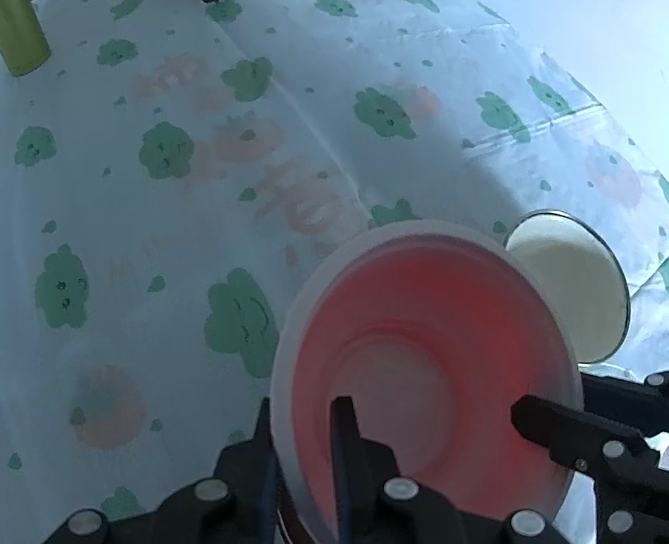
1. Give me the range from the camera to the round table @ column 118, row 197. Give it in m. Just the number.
0.281
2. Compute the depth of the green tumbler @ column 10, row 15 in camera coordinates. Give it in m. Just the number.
0.284
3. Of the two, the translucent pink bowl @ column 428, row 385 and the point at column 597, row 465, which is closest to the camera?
point at column 597, row 465
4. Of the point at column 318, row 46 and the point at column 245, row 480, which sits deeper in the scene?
point at column 318, row 46
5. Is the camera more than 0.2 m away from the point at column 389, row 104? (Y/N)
Y
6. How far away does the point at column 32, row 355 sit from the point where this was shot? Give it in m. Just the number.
0.223
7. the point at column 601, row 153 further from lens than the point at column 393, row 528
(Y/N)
Y
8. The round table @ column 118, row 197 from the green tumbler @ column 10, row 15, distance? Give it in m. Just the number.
0.304
